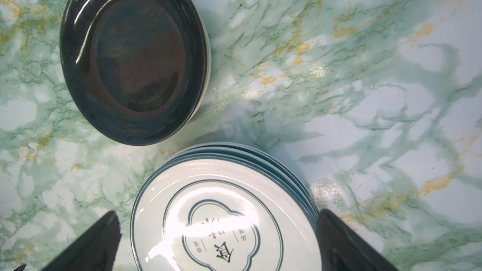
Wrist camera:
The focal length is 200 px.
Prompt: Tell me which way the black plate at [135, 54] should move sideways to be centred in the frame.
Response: right

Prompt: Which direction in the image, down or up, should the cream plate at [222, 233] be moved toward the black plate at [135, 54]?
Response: up

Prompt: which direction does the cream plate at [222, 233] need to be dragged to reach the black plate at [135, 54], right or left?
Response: left

